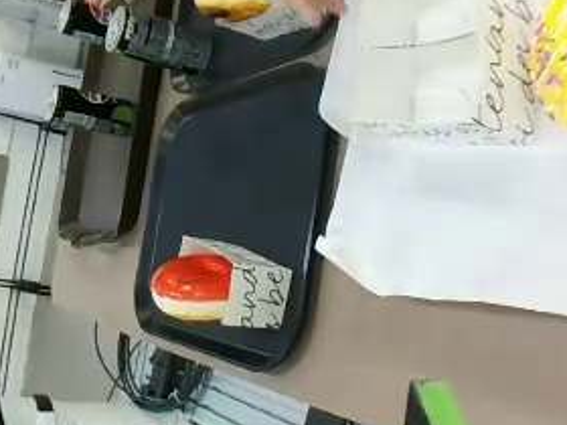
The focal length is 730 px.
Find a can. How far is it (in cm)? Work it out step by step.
Position in the image: (148, 39)
Endpoints: (109, 28), (208, 55)
Apparent size = sqrt((208 - 109)**2 + (55 - 28)**2) = 103 px
True size ~ 11.2 cm
Depth = focal length * true size / apparent size = 730 * 11.2 / 103 = 79.4 cm
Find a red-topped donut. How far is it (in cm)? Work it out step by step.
Position in the image: (193, 284)
Endpoints: (191, 256), (191, 320)
Apparent size = 320 - 256 = 64 px
True size ~ 5.6 cm
Depth = focal length * true size / apparent size = 730 * 5.6 / 64 = 63.9 cm
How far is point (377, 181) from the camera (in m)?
0.472
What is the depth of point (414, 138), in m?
0.446
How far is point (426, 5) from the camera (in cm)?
43.2
